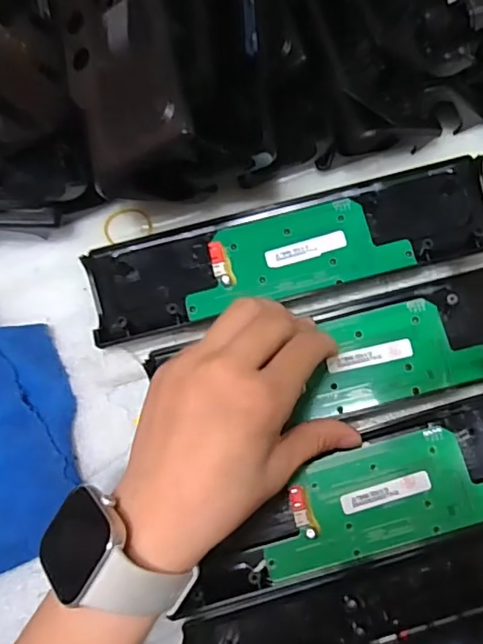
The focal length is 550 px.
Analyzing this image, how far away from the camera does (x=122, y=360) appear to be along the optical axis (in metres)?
0.339

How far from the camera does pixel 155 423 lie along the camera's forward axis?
0.256 metres

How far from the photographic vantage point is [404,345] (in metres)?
0.308

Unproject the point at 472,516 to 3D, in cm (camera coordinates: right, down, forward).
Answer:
(12.4, 10.4, 27.3)

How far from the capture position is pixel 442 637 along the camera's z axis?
269 millimetres

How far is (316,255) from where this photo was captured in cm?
33.3

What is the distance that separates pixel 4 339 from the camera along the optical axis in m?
0.350

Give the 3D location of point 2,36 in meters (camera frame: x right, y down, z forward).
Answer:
(-0.134, -0.163, 0.349)

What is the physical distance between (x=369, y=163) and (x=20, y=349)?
245 mm

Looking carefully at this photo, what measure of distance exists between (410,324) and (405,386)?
3.7 centimetres

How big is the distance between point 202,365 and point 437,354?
138 millimetres

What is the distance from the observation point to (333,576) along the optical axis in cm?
28.2

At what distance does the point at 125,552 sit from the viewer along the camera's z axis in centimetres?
22.9

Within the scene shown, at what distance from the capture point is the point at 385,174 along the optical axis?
34.9 cm

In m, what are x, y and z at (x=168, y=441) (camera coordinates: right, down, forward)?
(-0.029, 0.054, 0.247)
